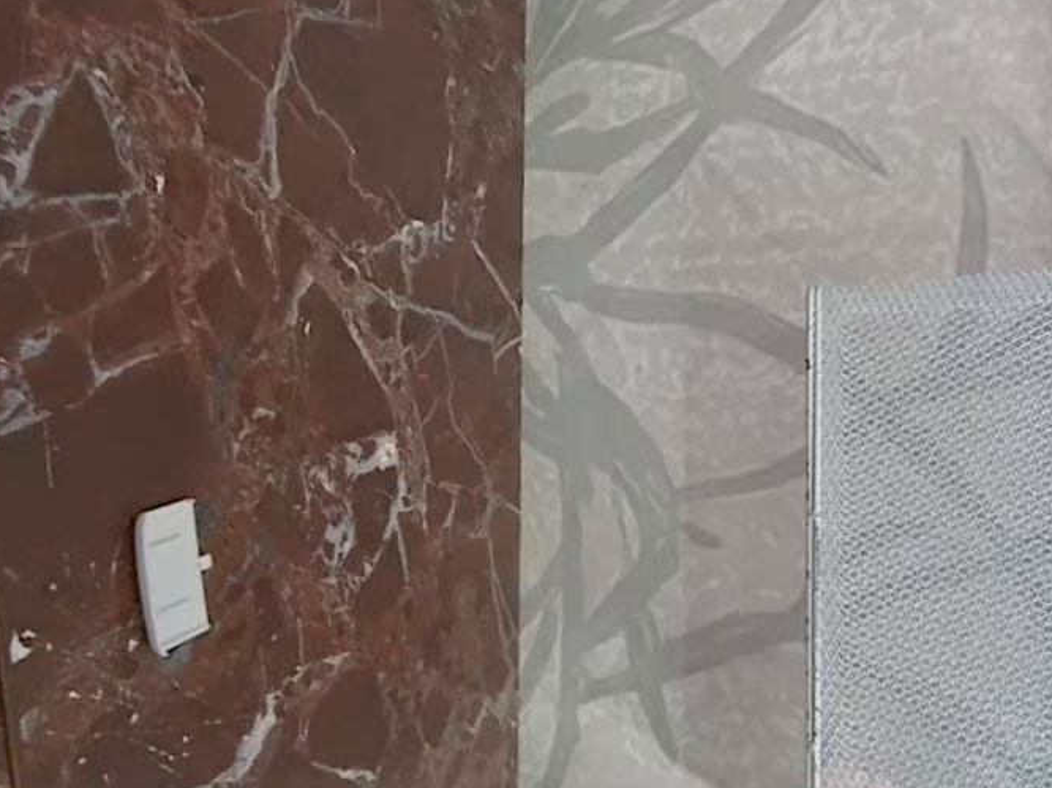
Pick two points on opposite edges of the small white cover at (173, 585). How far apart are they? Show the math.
True size ≈ 5.0 cm
Opposite edges: (166, 506), (179, 646)
Apparent size = √((179 − 166)² + (646 − 506)²) = 141 px
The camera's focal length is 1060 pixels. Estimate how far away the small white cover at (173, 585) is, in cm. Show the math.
Depth = focal length × true size / apparent size = 1060 × 5.0 / 141 = 37.6 cm
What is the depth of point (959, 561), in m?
0.606
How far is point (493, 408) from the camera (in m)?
0.666
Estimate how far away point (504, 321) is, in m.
0.678
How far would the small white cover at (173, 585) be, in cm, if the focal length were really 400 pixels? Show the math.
Depth = focal length × true size / apparent size = 400 × 5.0 / 141 = 14.2 cm
